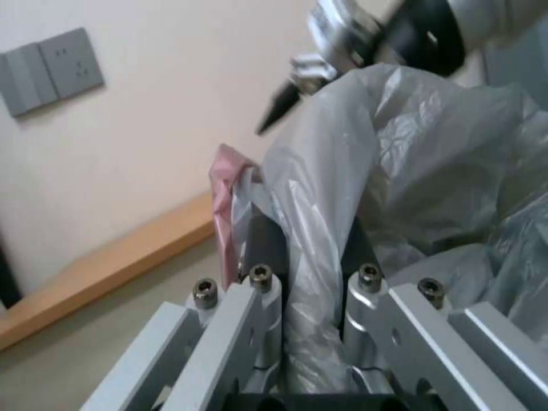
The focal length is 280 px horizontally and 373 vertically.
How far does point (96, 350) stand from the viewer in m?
0.318

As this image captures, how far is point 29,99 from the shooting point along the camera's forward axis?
552 mm

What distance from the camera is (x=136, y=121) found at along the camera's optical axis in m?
0.610

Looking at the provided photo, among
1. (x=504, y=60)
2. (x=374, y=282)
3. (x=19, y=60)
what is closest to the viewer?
(x=374, y=282)

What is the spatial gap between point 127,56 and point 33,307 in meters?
0.424

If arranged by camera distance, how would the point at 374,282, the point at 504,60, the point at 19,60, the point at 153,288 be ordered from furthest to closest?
the point at 504,60
the point at 19,60
the point at 153,288
the point at 374,282

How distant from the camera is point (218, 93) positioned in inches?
25.65

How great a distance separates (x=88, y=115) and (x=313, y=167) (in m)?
0.633

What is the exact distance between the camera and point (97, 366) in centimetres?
31.9

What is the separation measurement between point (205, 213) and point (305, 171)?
1.021ft

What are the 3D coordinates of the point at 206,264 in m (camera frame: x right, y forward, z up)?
(-0.081, 0.343, -0.055)

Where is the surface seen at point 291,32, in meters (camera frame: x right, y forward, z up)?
(0.043, 0.686, 0.314)

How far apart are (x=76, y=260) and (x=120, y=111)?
255 millimetres

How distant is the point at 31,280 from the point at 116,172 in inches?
9.22

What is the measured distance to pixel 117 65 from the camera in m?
0.593

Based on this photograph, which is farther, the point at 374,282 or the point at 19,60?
the point at 19,60

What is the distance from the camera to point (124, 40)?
593mm

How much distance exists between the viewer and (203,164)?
65.3 centimetres

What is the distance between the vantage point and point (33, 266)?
57.5cm

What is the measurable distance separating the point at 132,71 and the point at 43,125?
0.626 feet

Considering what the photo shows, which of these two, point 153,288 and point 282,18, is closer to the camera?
point 153,288

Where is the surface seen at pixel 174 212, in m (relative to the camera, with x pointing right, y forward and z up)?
(-0.210, 0.595, -0.012)
